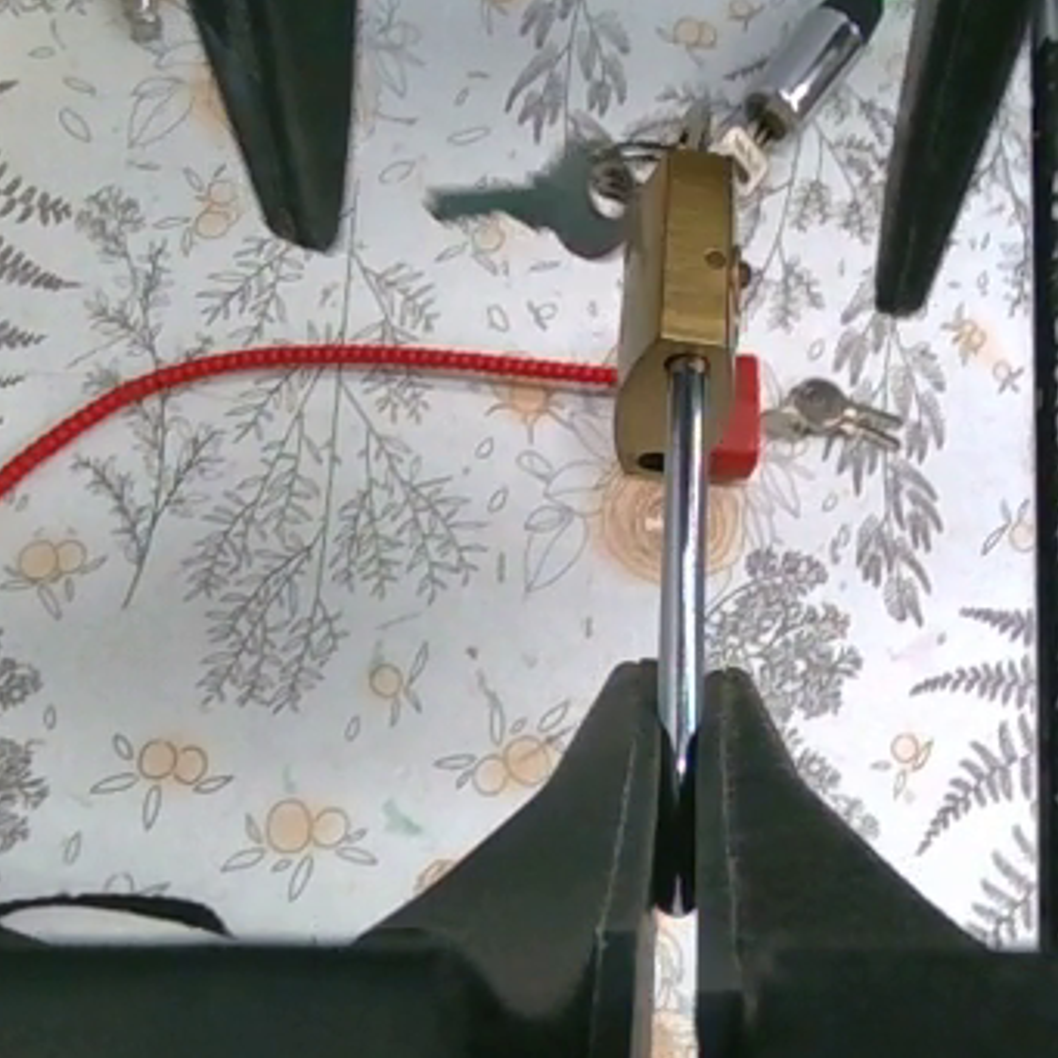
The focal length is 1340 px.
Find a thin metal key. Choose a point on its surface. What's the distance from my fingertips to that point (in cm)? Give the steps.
Where the fingertips would meet: at (685, 688), depth ≈ 14.9 cm
Thin metal key: at (829, 414), depth ≈ 38.4 cm
Forward = object depth - fingertip depth = 38.4 - 14.9 = 23.5 cm
Right of the fingertips ≈ 3.8 cm
Down from the fingertips ≈ -4.9 cm
Straight-line distance = √(forward² + right² + down²) = √(23.5² + 3.8² + (-4.9)²) = 24.3 cm
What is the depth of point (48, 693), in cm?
33.0
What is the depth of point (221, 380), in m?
0.362
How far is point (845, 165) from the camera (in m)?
0.417
